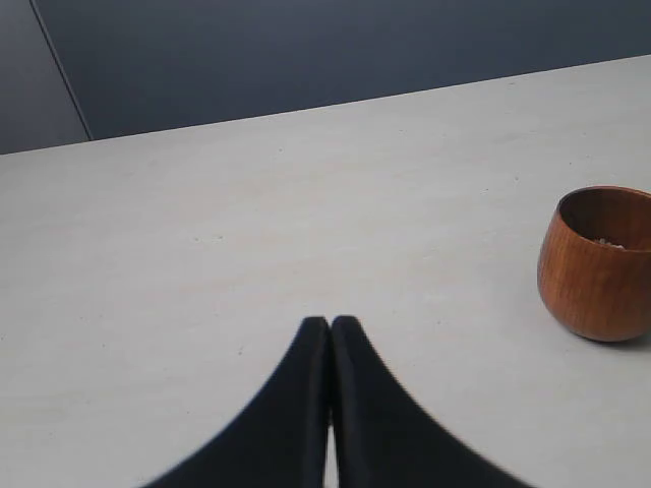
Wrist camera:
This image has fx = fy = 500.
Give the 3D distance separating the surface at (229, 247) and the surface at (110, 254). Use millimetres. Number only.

106

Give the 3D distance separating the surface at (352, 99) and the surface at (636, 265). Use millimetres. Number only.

753

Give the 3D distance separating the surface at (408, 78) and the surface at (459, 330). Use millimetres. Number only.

714

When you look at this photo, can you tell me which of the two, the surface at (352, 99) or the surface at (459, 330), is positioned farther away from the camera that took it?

surface at (352, 99)

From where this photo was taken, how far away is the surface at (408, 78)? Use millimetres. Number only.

954

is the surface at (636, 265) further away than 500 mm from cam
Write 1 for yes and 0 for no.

0

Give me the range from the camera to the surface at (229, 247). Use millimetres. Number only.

433

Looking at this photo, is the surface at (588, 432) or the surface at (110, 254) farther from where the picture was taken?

surface at (110, 254)

